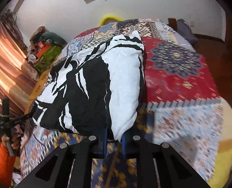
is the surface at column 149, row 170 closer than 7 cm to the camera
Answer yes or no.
yes

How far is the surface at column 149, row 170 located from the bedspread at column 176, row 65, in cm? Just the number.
16.9

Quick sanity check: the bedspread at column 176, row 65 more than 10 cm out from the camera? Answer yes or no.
yes

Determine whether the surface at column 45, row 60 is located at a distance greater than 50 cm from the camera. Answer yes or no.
yes

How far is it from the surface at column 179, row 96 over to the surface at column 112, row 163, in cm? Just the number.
14.0

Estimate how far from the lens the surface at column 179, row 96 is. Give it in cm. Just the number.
11.9

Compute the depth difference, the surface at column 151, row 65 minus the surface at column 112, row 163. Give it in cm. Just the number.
5.8

